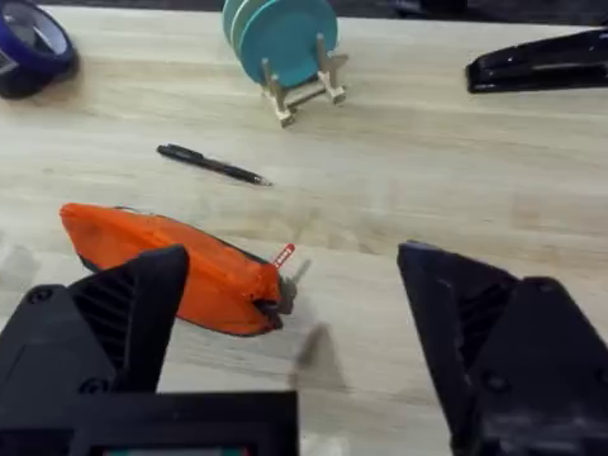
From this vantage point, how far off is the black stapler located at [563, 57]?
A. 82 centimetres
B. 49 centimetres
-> B. 49 centimetres
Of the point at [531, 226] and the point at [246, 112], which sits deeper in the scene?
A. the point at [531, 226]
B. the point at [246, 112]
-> B. the point at [246, 112]
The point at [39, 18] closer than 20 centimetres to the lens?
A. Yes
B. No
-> B. No
